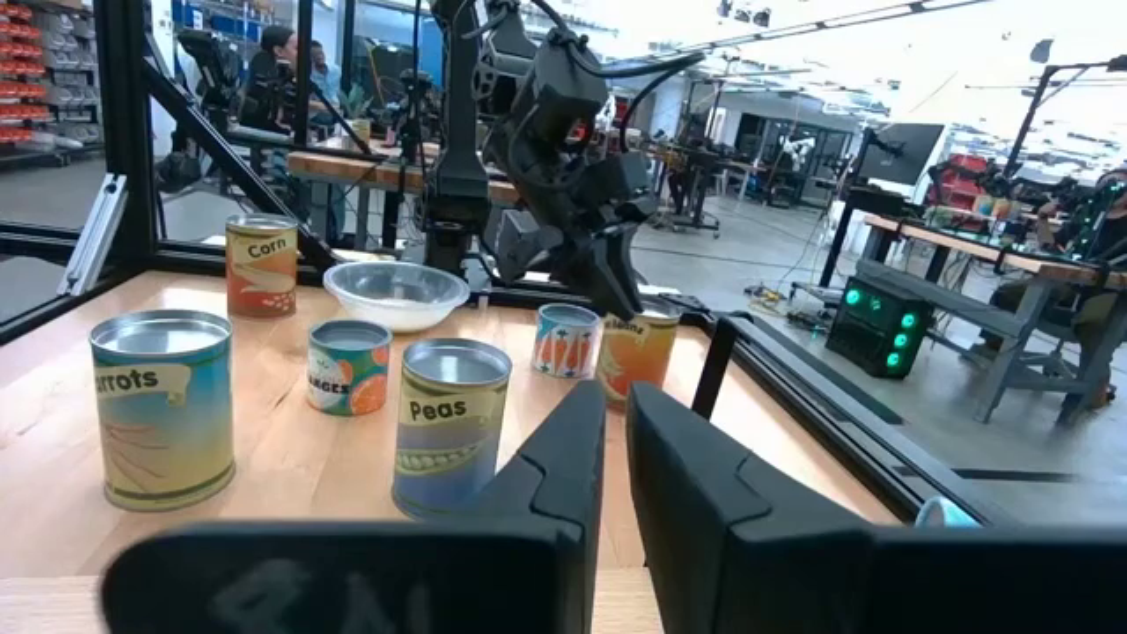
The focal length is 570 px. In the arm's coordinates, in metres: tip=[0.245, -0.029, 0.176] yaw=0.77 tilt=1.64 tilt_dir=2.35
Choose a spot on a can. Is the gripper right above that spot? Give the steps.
Can: at (162, 349)
Going straight down, the gripper lands: below the image
Offset right in the image ≈ -0.217 m
Offset up in the image ≈ 0.193 m
Image right, in the arm's axes = (cos(yaw), sin(yaw)) = (cos(0.77), sin(0.77)) = (0.718, 0.696)
Image up, in the arm's axes = (-sin(yaw), cos(yaw)) = (-0.696, 0.718)
Move = offset right × image right + offset up × image up = -0.217 × (0.718, 0.696) + 0.193 × (-0.696, 0.718) = (-0.290, -0.012) m
New position = tip + move = (0.245, -0.029) + (-0.290, -0.012) = (-0.045, -0.041) m
Length of the move = √((-0.290)² + (-0.012)²) = 0.290 m
Lined up (within 0.02 m)? 0.290 ≥ 0.02, so no
